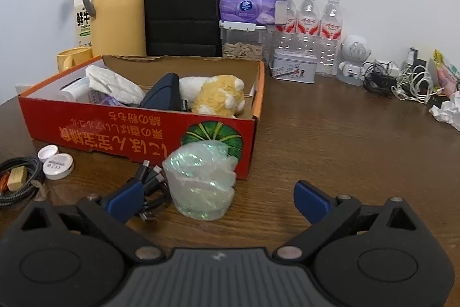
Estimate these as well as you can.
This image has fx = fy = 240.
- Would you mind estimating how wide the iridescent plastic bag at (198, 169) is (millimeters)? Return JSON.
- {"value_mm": 54}
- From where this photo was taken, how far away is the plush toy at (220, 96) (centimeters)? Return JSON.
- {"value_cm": 29.7}
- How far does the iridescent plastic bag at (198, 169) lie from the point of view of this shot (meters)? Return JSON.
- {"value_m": 0.174}
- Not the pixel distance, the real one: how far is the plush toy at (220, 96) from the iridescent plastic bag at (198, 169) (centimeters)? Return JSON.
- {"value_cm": 14.1}
